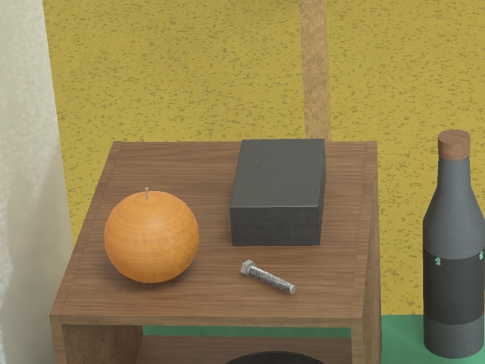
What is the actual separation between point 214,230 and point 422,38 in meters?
2.703

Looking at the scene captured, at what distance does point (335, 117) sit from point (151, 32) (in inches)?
26.39

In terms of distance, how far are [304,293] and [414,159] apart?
7.313 feet

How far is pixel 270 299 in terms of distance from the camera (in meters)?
1.357

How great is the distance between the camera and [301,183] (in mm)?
1441

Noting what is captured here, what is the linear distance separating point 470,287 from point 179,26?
2.681m

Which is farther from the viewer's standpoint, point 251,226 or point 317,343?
point 317,343

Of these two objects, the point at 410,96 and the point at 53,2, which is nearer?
the point at 410,96

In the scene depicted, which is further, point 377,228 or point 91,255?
point 377,228

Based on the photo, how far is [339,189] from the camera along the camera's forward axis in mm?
1507

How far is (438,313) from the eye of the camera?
1647mm

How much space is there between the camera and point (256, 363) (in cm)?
163.6

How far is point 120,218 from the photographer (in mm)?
1360

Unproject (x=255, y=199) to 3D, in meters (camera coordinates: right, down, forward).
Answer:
(0.011, 0.015, 1.421)

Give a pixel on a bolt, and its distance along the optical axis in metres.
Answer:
(266, 277), 1.371 metres

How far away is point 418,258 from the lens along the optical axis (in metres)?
3.226

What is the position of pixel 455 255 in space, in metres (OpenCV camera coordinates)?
(0.202, 0.069, 1.608)

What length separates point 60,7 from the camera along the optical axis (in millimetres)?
4390
